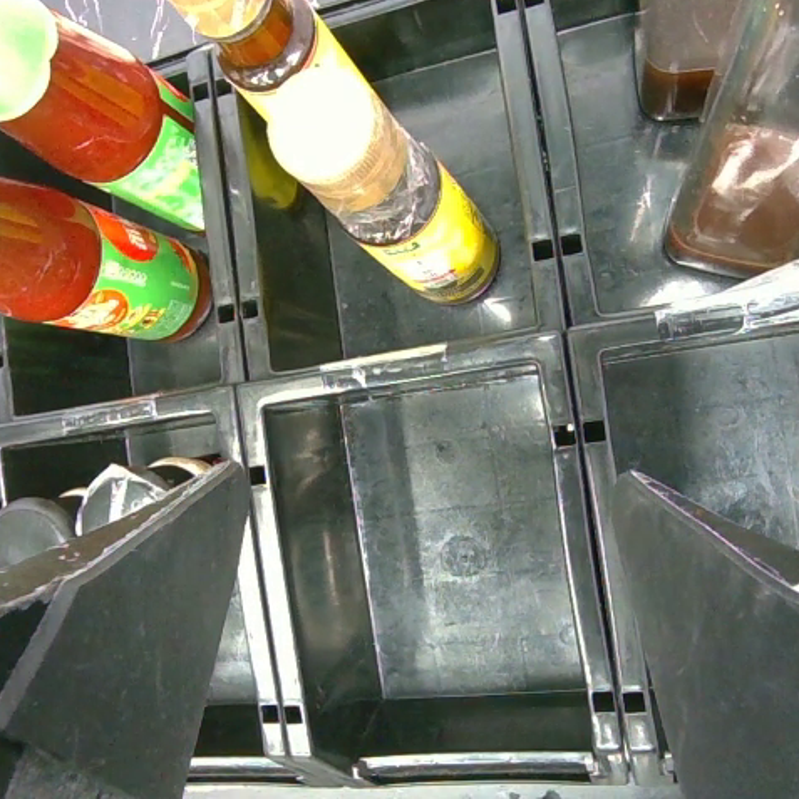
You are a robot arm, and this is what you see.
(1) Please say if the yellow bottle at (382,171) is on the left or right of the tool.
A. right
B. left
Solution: B
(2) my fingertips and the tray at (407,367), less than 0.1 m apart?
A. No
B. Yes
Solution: B
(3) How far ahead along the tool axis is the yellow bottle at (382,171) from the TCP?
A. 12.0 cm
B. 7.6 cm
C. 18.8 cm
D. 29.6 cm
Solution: B
